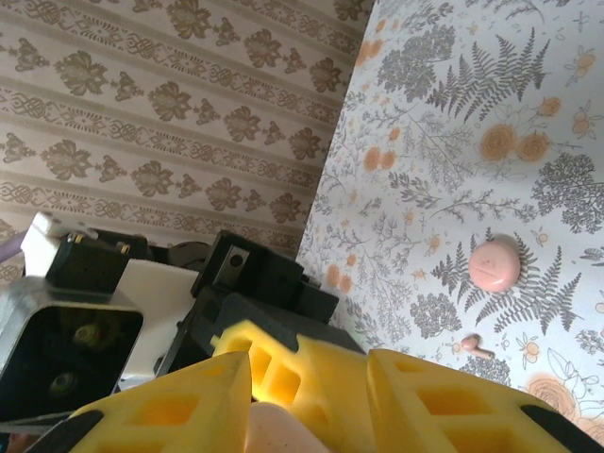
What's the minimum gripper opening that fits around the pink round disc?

About 4.8cm across.

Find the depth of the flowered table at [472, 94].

The flowered table sits about 43.2cm away.

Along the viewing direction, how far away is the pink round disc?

I'd say 35.0cm.

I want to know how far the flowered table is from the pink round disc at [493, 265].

Around 21.0cm, point to point.

